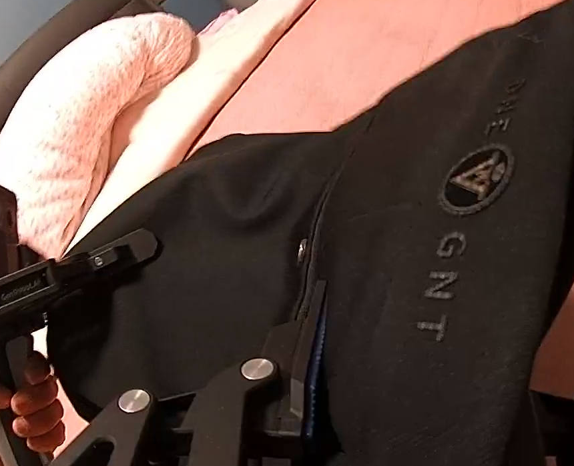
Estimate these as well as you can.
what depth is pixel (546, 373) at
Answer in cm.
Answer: 19.6 cm, roughly.
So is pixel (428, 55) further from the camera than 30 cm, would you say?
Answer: yes
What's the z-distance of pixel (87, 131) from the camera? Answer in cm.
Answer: I'd say 95.6 cm.
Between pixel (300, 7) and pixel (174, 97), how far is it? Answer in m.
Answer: Around 0.430 m, point to point.
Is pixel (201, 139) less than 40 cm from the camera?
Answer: no
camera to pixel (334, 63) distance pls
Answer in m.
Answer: 0.662 m from the camera.
